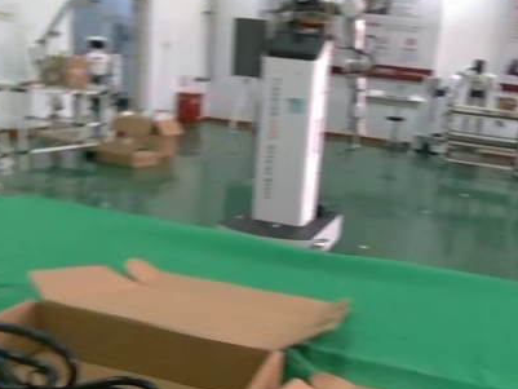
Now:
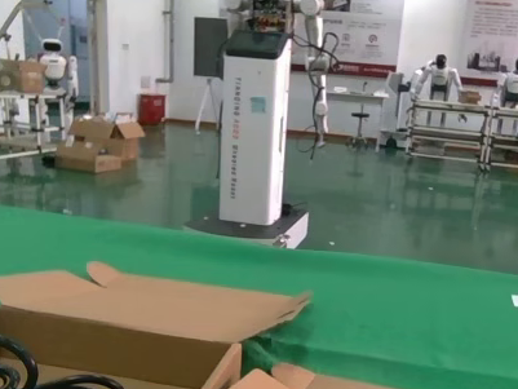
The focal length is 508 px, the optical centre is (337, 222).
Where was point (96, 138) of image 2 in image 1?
[135, 134]
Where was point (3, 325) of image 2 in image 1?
[46, 319]
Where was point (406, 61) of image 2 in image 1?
[444, 65]
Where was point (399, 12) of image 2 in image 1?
[439, 16]
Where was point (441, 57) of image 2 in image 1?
[479, 62]
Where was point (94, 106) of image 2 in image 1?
[135, 103]
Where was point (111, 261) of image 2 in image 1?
[150, 258]
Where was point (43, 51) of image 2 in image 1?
[88, 48]
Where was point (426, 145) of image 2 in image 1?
[462, 151]
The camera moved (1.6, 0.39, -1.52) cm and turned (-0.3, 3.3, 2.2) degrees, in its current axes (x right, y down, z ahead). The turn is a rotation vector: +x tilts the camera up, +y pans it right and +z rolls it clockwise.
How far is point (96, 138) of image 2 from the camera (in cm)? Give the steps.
In image 1: (135, 134)
Lens distortion: small
With the camera's turn undone = (135, 134) rotated by (0.3, -3.3, -2.2) degrees = (97, 138)
Shift in x = 97 − 96 = 1 px, too small to triangulate
Estimated depth ≈ 490.9 cm
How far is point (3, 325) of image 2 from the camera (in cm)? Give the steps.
In image 1: (46, 319)
Lens distortion: small
With the camera's turn undone = (46, 319) rotated by (0.3, -3.3, -2.2) degrees = (10, 332)
Shift in x = 10 − 3 = 7 px, too small to triangulate
Estimated depth ≈ 47.9 cm
